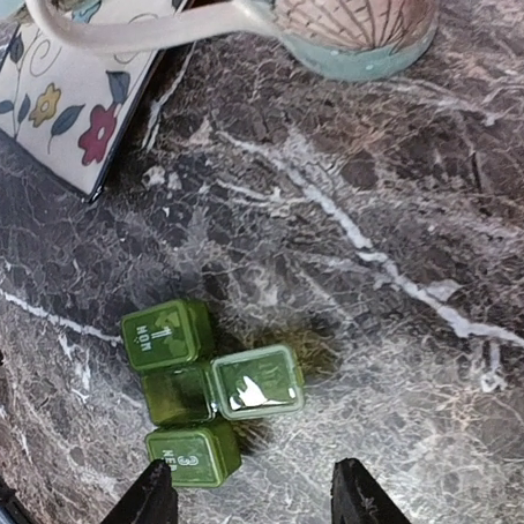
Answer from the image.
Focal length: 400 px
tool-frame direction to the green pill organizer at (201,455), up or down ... down
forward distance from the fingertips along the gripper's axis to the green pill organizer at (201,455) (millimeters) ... 50
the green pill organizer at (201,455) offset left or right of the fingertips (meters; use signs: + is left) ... +0.023
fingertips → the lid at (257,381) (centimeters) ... 6.6
